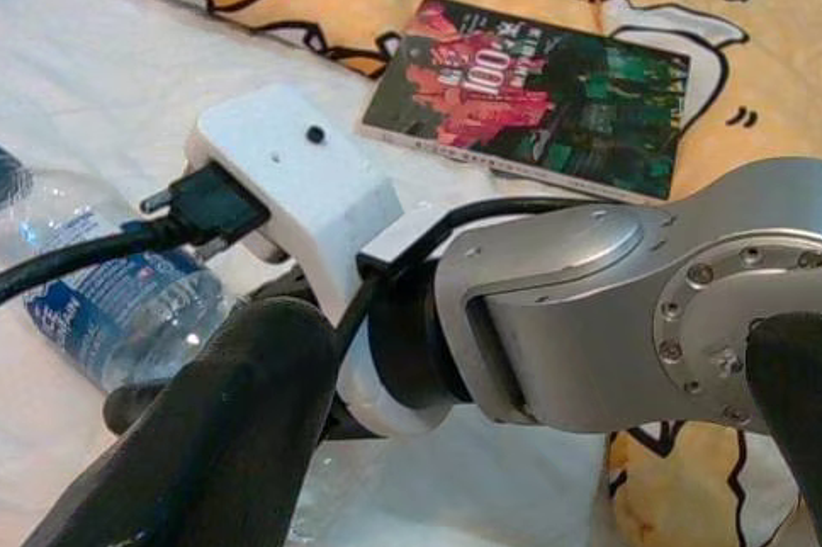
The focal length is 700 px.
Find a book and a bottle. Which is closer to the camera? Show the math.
Book: pixel (566, 107), depth ~ 47.1 cm
Bottle: pixel (131, 316), depth ~ 27.1 cm
Comparison: 27.1 < 47.1
Closer: bottle
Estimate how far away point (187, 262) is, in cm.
29.4
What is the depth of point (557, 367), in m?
0.188
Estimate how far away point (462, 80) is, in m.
0.477
